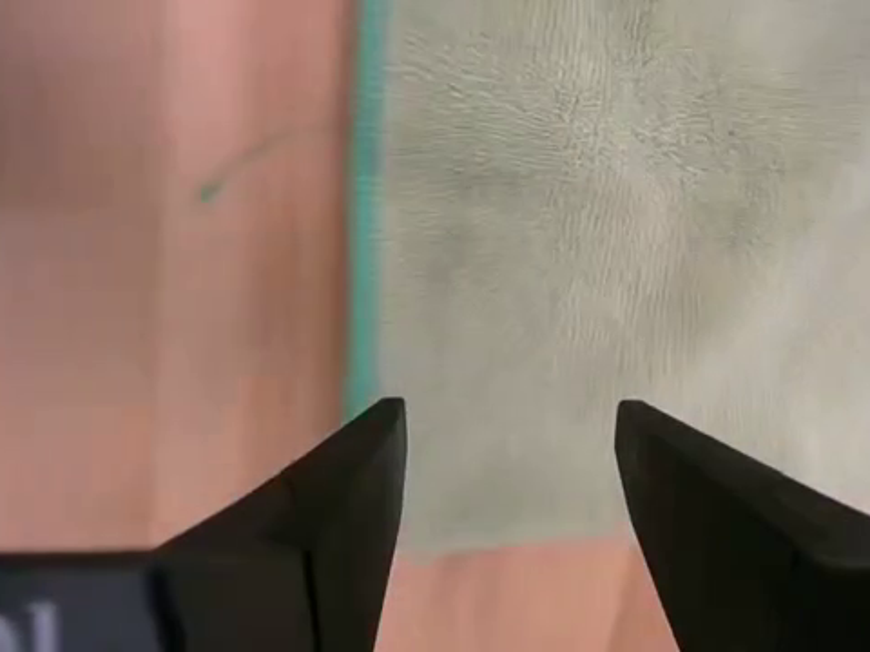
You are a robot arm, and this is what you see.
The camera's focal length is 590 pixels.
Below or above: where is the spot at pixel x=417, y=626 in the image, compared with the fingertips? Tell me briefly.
In the image, the spot at pixel x=417, y=626 is below the fingertips.
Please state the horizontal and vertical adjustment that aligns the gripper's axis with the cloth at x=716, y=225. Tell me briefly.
Just 5.9 cm right and 2.3 cm up.
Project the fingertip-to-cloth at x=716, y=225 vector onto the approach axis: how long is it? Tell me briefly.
Roughly 7.0 cm.
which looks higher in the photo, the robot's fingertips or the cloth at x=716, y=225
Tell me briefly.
In the photo, the cloth at x=716, y=225 appears higher than the robot's fingertips.
